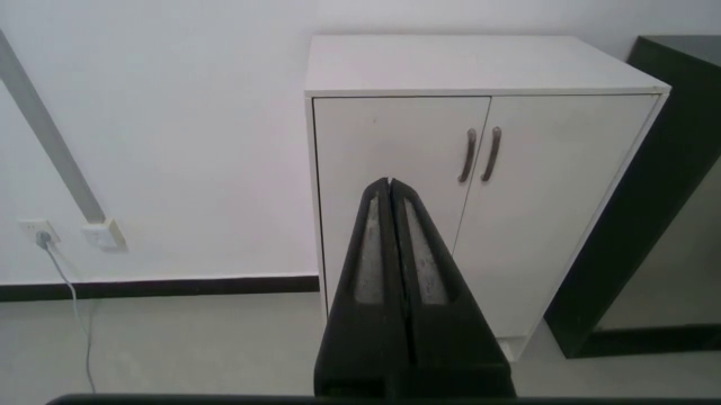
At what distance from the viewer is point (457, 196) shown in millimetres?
572

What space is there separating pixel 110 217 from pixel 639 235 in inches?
45.07

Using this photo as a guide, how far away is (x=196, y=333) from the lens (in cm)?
99.3

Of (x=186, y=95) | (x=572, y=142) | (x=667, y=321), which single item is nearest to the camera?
(x=572, y=142)

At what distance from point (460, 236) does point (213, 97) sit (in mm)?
534

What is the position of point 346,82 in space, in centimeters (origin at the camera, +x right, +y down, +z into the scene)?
(-1.5, -15.5, 45.8)

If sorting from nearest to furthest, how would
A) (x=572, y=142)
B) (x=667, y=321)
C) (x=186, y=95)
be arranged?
(x=572, y=142) < (x=186, y=95) < (x=667, y=321)

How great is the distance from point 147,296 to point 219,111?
645 millimetres

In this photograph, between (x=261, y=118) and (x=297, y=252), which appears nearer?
(x=261, y=118)

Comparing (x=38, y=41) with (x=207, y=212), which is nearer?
(x=38, y=41)

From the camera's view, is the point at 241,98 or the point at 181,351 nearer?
the point at 241,98

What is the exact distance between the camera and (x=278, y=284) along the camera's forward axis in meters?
1.063

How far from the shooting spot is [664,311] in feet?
2.779

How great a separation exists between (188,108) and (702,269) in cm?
108.9

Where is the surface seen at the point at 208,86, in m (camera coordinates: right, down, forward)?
(-0.285, -0.232, 0.702)

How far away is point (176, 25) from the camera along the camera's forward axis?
2.079 feet

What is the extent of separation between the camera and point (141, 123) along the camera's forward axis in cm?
74.0

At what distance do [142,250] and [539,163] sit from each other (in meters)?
0.945

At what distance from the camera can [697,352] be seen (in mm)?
985

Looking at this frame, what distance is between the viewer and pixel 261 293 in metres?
1.078

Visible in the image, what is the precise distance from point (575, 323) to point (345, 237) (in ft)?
2.198

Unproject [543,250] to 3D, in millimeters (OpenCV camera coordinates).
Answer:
(335, 78, 668)

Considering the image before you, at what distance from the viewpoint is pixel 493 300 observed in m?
0.761
